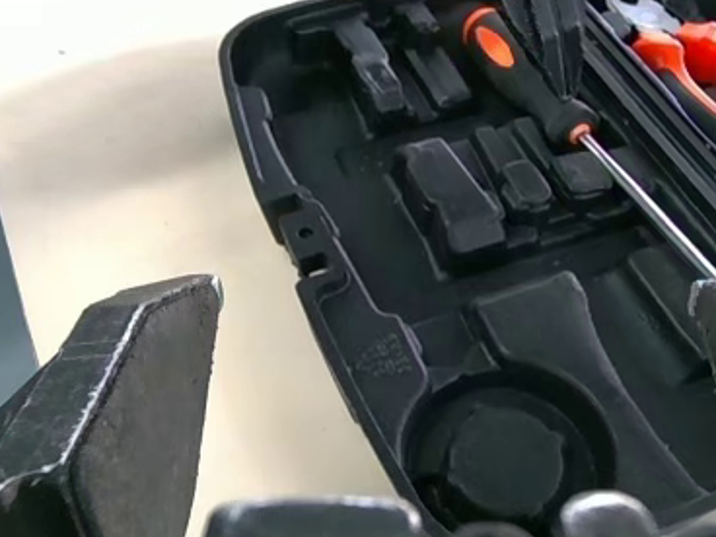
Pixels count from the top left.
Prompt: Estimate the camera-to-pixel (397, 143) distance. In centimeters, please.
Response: 29.4

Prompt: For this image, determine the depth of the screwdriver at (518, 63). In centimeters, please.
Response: 29.3

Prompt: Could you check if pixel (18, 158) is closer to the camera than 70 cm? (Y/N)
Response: Y

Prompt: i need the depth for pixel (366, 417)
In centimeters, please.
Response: 20.7

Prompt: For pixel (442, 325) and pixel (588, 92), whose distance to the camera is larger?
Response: pixel (588, 92)

